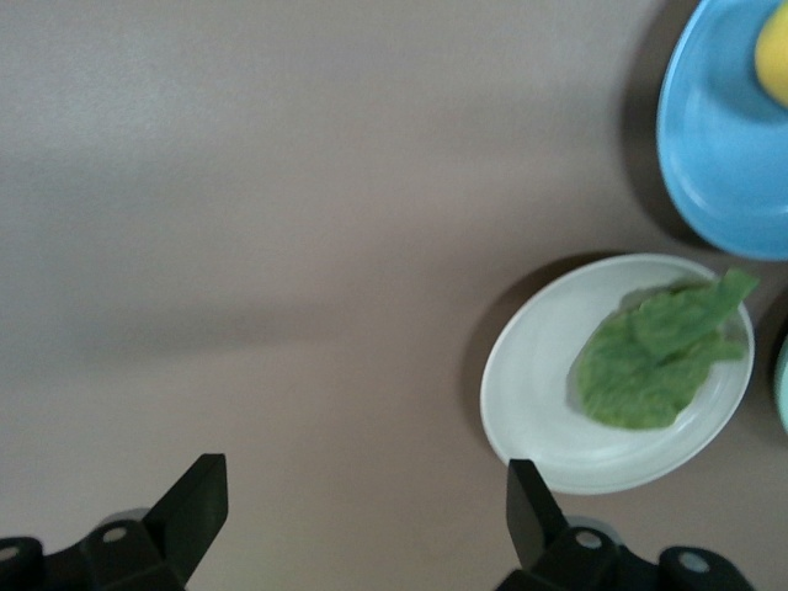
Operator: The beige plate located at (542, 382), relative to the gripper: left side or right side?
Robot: Right
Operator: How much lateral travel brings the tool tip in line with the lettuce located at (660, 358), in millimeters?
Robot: Right 202 mm
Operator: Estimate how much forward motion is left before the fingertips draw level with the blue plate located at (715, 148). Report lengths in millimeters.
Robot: 148 mm
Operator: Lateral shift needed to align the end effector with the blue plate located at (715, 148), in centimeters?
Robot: Right 21.1 cm
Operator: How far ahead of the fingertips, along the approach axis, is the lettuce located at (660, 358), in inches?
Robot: 7.2 in
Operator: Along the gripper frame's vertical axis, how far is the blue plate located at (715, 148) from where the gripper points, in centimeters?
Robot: Up 14.6 cm
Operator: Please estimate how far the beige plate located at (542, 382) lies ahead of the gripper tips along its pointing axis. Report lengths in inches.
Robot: 7.7 in
